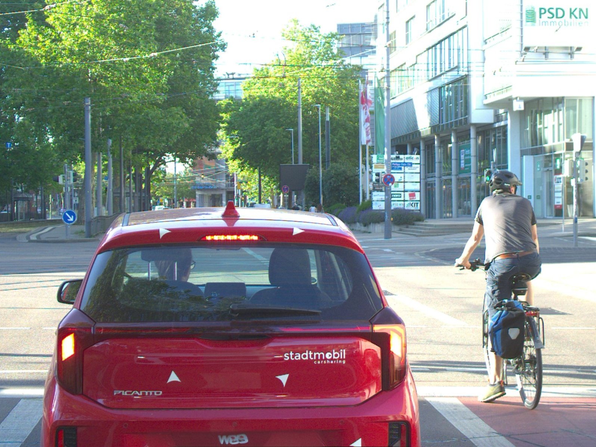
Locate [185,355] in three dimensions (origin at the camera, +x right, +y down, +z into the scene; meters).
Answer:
(-0.45, 0.52, 5.08)

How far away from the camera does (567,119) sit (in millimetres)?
68572

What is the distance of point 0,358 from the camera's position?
12.4m

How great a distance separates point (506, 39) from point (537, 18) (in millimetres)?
7126

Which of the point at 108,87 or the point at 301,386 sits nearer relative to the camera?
the point at 301,386

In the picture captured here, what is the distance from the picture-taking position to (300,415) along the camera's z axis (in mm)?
5156

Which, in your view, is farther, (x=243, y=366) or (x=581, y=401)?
(x=581, y=401)

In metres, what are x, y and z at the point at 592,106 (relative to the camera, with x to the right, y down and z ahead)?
(15.52, -6.10, 67.11)

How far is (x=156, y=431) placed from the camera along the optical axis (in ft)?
16.7

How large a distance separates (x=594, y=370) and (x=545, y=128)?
64329 mm

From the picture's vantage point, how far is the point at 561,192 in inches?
2751

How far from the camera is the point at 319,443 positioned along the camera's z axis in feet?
16.7

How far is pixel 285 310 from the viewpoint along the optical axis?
5.22 meters

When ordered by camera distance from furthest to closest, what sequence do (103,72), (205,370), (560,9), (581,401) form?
1. (560,9)
2. (103,72)
3. (581,401)
4. (205,370)

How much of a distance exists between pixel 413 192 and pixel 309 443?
64036 mm

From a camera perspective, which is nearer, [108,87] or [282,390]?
[282,390]

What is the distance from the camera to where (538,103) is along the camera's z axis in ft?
247

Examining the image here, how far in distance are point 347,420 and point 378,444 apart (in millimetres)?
165

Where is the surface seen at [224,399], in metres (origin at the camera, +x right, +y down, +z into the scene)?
(-0.30, 0.70, 5.10)

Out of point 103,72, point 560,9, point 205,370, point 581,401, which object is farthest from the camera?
point 560,9

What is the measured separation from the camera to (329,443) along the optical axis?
5.09 metres

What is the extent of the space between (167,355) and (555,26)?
63272 mm

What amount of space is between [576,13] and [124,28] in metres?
23.8
